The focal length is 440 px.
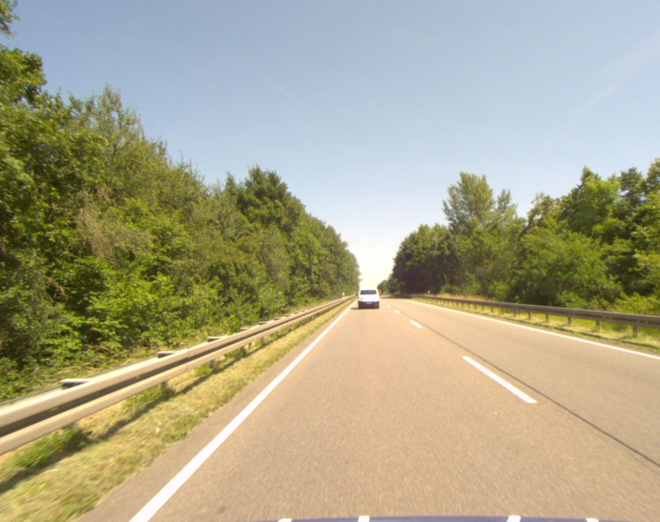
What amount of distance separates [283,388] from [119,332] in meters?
7.04

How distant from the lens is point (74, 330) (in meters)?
12.3

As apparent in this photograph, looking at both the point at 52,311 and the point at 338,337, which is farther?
the point at 338,337

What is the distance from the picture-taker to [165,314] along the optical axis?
15.7 meters

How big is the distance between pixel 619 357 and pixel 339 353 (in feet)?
21.8

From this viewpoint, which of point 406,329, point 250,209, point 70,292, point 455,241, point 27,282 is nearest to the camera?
point 27,282

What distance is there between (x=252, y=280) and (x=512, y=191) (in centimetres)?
6552

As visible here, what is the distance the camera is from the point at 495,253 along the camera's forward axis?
190 feet

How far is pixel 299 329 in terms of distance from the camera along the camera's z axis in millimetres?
17704

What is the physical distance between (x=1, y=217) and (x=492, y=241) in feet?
181

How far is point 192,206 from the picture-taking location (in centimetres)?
1946

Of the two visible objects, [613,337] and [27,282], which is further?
[613,337]

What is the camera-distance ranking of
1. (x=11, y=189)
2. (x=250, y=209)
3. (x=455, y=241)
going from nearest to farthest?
1. (x=11, y=189)
2. (x=250, y=209)
3. (x=455, y=241)

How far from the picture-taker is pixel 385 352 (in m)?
11.4

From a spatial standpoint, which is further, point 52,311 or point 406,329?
point 406,329

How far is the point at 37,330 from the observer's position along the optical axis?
10668 mm

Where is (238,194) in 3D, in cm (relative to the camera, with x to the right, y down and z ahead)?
(-686, -499, 3565)

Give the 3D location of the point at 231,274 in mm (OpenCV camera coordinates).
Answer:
(-4597, 707, 21640)

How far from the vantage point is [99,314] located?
1207 cm

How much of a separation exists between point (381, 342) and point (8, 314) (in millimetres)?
9224

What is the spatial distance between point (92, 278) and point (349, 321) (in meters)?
13.1

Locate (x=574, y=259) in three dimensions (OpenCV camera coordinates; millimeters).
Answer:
(14425, -103, 25084)

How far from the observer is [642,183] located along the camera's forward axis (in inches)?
1118
